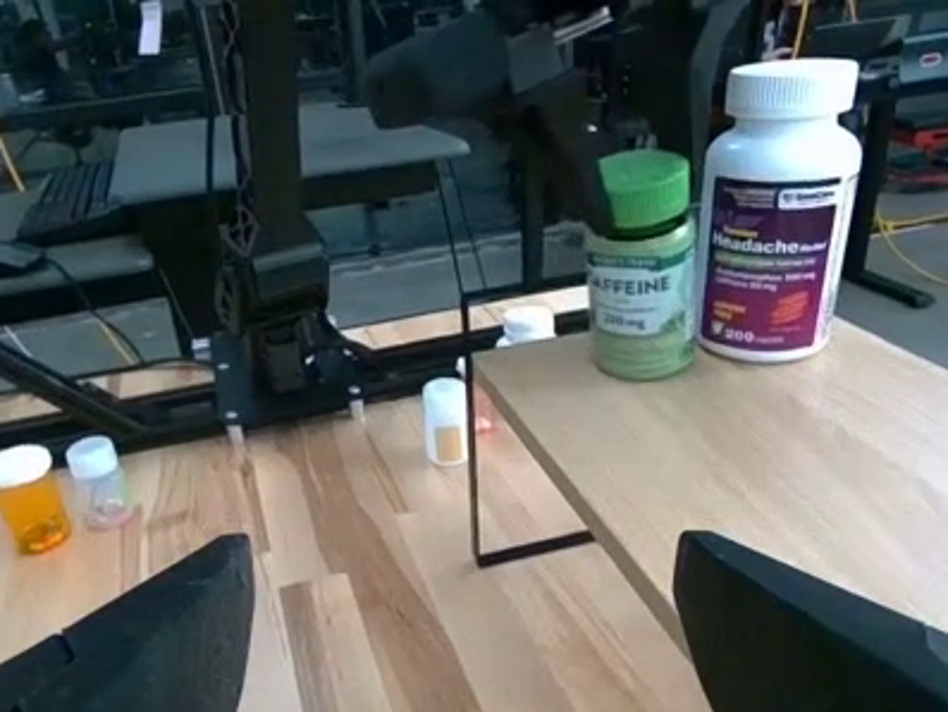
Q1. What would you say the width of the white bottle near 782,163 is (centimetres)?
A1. Roughly 6.5 cm

